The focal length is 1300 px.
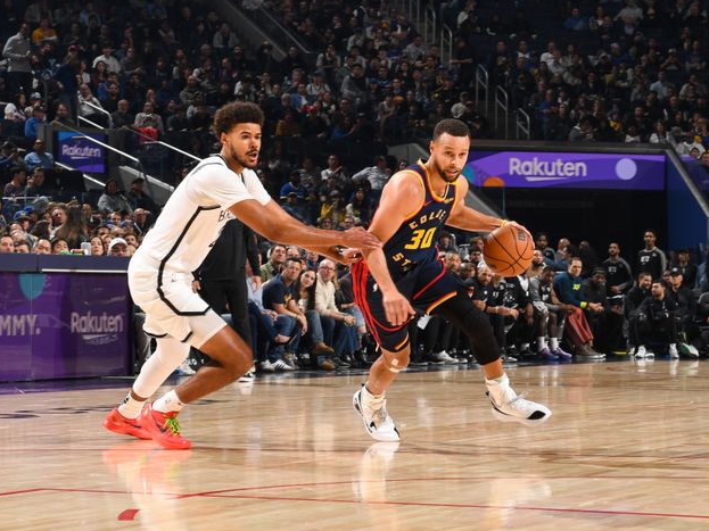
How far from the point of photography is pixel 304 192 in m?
22.6

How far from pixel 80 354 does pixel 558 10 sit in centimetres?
1983

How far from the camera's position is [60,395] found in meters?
12.4

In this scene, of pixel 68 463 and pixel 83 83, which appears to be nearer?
pixel 68 463

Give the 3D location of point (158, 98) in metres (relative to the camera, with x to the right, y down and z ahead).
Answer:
(-3.65, -3.12, 24.46)

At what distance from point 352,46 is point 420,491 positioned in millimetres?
23120

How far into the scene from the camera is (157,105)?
2425cm

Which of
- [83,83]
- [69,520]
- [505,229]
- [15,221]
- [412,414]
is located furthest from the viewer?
[83,83]

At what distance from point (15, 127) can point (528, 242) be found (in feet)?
48.2

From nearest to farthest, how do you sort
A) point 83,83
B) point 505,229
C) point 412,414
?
1. point 505,229
2. point 412,414
3. point 83,83

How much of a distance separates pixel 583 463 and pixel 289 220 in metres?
2.06

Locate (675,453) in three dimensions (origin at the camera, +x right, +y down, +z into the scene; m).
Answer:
(1.85, 1.08, 7.45)

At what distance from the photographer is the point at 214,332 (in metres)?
7.72

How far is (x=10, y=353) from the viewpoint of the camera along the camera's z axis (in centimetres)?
1379

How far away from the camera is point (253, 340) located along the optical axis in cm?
1569

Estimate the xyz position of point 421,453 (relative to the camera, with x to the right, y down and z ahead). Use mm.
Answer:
(390, 1092, 7566)

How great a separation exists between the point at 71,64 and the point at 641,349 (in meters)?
11.6

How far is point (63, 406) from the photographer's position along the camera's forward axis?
11.1 m

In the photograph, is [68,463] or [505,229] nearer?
[68,463]

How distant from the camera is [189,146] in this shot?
22036 mm

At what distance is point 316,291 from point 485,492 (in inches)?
427

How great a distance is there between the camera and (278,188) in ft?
74.9
